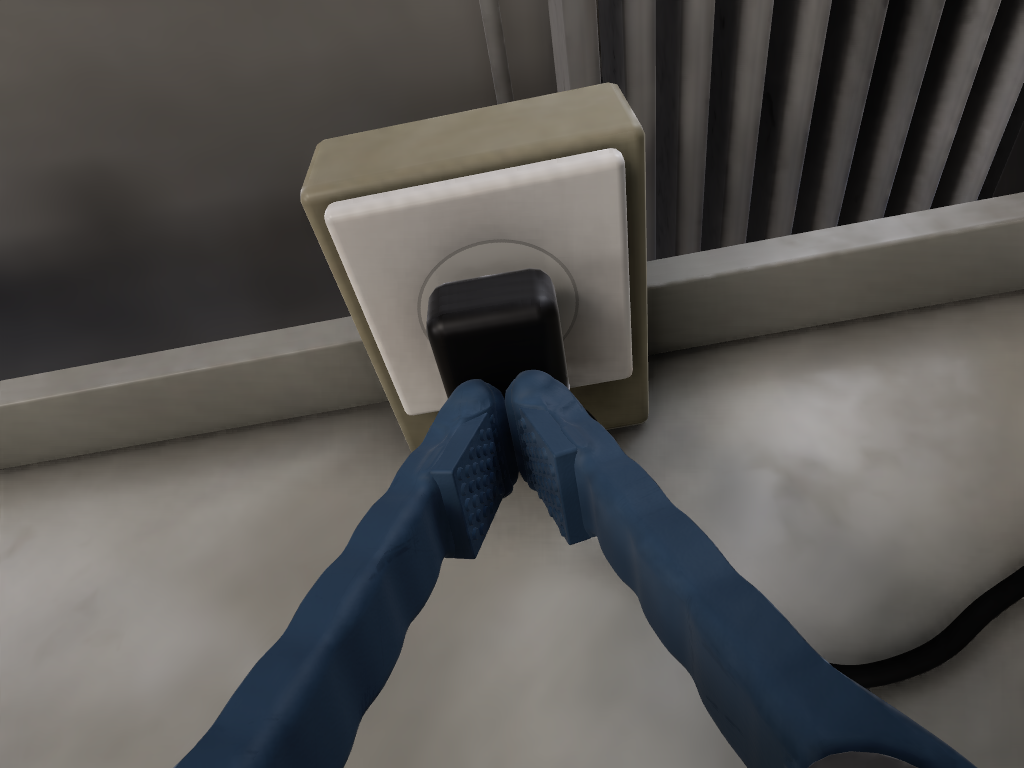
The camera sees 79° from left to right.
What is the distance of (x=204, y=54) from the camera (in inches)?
27.83

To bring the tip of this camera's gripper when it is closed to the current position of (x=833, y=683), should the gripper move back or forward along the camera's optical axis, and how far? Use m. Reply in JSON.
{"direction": "back", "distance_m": 0.100}

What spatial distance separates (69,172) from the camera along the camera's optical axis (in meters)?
0.787

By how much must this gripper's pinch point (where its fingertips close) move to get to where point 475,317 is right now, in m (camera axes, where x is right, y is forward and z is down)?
(-0.009, -0.016, -0.029)

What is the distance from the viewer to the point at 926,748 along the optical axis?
6.7cm

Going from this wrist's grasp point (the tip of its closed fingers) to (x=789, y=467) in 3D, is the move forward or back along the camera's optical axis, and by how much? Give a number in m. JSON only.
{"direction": "forward", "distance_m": 0.054}

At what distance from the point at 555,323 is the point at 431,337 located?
3.3 cm

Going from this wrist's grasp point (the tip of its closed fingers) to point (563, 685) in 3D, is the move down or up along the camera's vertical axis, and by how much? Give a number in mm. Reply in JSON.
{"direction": "down", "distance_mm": 81}

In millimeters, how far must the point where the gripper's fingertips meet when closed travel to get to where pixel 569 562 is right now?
69

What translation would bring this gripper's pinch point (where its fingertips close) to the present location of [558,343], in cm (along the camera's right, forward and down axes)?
(1.3, -0.9, -2.2)

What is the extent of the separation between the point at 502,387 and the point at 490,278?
0.030m

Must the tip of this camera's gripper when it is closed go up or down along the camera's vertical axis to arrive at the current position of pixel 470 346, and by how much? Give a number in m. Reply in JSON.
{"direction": "up", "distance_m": 0.021}

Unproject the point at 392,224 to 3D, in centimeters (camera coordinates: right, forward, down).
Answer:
(-3.3, 17.1, -4.4)

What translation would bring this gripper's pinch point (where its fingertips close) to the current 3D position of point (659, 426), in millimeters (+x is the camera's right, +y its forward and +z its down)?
(61, 77, 6)

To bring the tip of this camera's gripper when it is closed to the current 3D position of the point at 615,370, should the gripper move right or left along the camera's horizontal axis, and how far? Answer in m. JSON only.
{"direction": "right", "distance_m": 0.036}

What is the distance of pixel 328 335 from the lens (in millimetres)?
268

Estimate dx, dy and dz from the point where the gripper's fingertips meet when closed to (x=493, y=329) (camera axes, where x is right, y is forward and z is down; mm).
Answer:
(-5, -16, -25)

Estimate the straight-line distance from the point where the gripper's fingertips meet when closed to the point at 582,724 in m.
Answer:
0.091

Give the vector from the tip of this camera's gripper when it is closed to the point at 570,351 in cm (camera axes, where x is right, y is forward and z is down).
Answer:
(2.0, 3.3, -2.2)

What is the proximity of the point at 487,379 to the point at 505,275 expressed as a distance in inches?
1.14
